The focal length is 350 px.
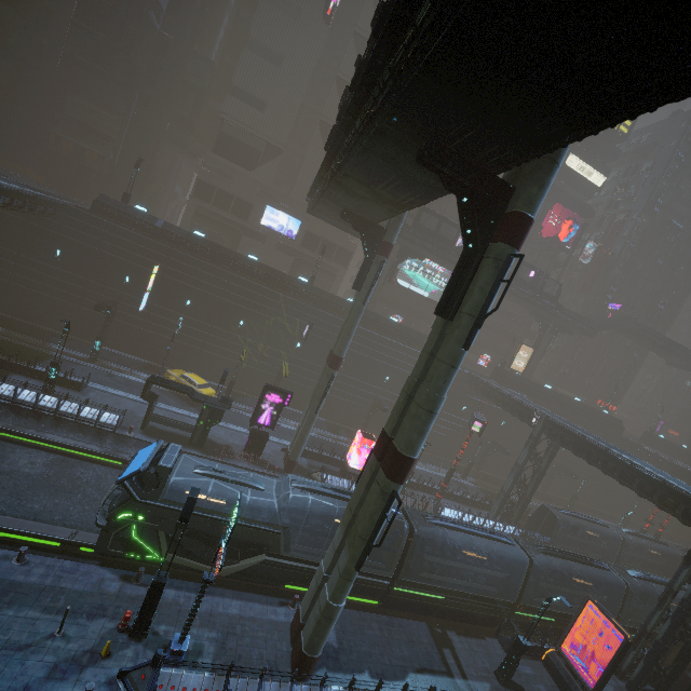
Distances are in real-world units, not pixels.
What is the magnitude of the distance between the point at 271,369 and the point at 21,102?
1739 inches

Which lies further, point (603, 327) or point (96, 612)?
point (603, 327)

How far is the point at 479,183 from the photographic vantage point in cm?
1144

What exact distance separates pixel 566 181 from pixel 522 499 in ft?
158

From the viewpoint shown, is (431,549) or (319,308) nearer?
(431,549)

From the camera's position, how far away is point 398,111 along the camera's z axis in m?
10.4

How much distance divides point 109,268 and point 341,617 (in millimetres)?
35474

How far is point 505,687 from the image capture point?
1722cm

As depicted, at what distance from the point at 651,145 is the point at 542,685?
77438mm

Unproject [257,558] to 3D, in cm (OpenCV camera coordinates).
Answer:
(-411, 996, 1614)

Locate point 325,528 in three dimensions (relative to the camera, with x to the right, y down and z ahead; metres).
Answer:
(-0.99, 9.11, 17.20)

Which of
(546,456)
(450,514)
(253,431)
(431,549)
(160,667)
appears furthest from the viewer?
(546,456)

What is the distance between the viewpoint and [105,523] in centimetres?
1460

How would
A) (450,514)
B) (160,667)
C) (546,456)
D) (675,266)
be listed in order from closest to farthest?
1. (160,667)
2. (450,514)
3. (546,456)
4. (675,266)

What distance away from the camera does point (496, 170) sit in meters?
11.3

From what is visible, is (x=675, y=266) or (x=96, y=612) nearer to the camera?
(x=96, y=612)

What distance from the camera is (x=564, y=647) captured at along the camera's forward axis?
19516mm

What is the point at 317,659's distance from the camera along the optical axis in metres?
13.7

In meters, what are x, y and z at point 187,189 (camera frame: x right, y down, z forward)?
(-29.96, -29.55, 65.44)

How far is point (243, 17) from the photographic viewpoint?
46.3 meters

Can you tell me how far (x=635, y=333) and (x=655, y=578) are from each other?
35791 mm

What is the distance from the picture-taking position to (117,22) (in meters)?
38.6

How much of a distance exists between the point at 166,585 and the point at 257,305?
26829 mm
